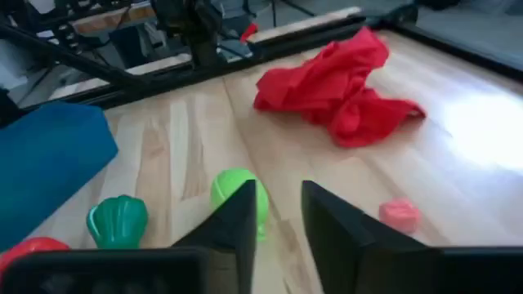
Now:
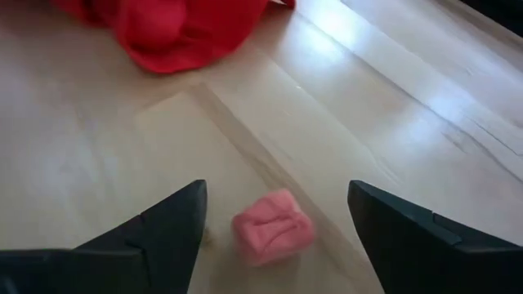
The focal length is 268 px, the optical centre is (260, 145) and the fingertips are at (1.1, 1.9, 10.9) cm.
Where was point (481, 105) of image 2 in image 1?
out of view
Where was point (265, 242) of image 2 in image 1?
[395, 213]
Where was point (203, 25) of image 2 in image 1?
[369, 125]
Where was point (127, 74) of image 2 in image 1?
[330, 146]
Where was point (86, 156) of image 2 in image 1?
[312, 178]
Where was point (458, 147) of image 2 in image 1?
out of view
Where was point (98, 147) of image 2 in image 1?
[317, 175]
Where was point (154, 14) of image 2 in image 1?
[347, 120]
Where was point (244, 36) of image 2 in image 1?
[390, 131]
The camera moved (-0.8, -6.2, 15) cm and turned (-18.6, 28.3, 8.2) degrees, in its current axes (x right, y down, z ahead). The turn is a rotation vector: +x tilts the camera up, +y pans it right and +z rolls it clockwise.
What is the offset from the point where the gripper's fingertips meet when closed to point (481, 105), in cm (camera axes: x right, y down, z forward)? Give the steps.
In image 1: out of view, so can't triangulate
Estimated depth ≈ 16.5 cm
Right of the camera ≈ 13.9 cm
Down from the camera ≈ -2.5 cm
Offset = (right, down, depth) - fingertips = (13.9, -2.5, 16.5) - (1.1, 1.9, 10.9) = (12.8, -4.4, 5.6) cm
Between the fingers? no
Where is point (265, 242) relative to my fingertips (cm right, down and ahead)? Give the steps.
In image 1: (395, 213)
Lens distortion: small
Without the rotation = (395, 213) rotated by (18.6, -28.3, -8.2) degrees = (252, 112)
Shift in y = 112 - 242 = -130 px
Pixels from centre = 112 - 145 = -33 px
Depth = (focal length × move down - pixels from centre × move ahead) / shift = (268 × (-6.2) - (-33) × 15) / (-130) = (-1661.6 - (-495)) / (-130) = -1166.6 / (-130) = 9.0 cm
Right of the camera = (x - centre x) × depth / focal length = (265 - 260) × 9.0 / 268 = 0.2 cm
Down from the camera = (y - centre y) × depth / focal length = (242 - 145) × 9.0 / 268 = 3.3 cm
Offset = (right, down, depth) - fingertips = (0.2, 3.3, 9.0) - (1.1, 1.9, 10.9) = (-0.9, 1.4, -1.9) cm
Between the fingers? yes
